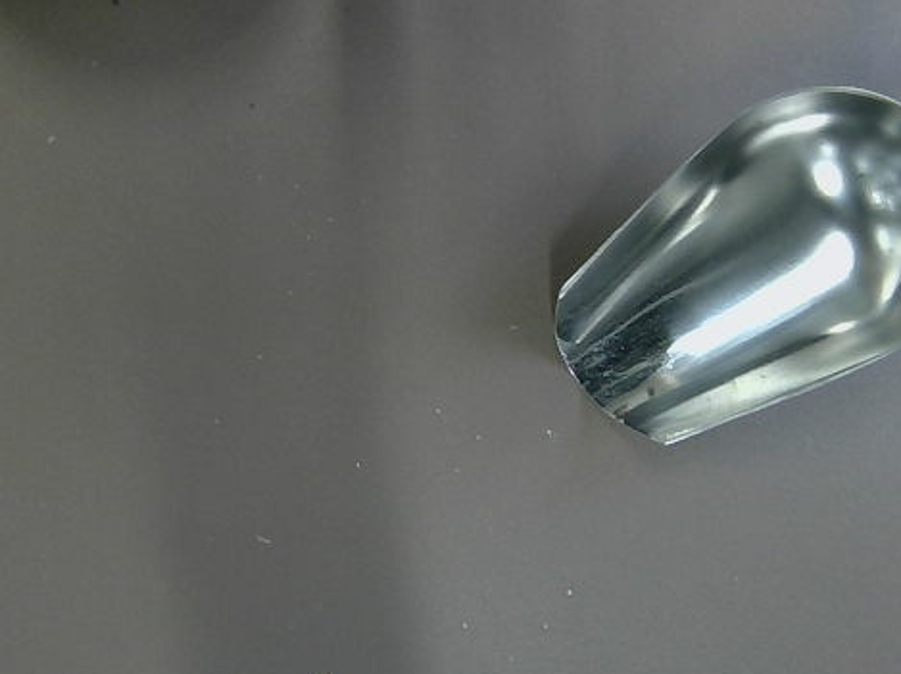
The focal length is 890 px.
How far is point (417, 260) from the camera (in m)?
0.344
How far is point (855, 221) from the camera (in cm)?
31.4
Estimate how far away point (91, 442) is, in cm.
34.6
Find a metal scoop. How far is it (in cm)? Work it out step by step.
Location: (765, 265)
Edge pixels: (788, 95), (894, 350)
Apparent size = √((894 - 788)² + (350 - 95)²) = 276 px
Actual size ≈ 9.8 cm
Distance = focal length · actual size / apparent size = 890 · 9.8 / 276 = 31.6 cm
